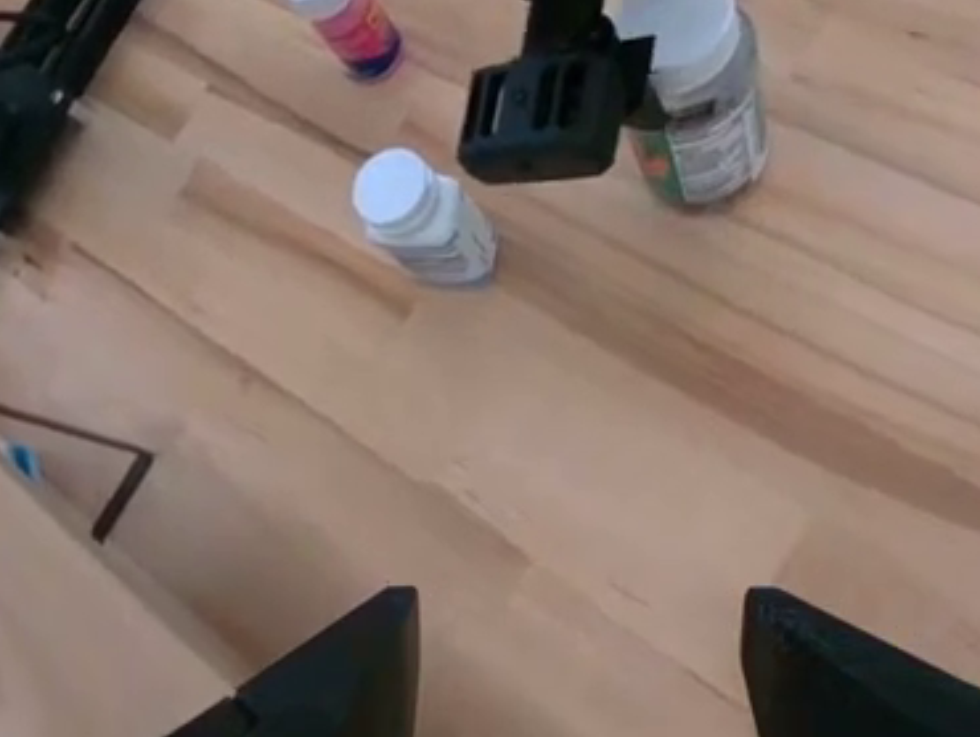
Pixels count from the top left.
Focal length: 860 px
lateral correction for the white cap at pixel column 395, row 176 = left
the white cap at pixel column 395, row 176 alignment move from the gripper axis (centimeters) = left 7 / up 4
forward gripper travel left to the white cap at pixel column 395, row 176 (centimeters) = 34
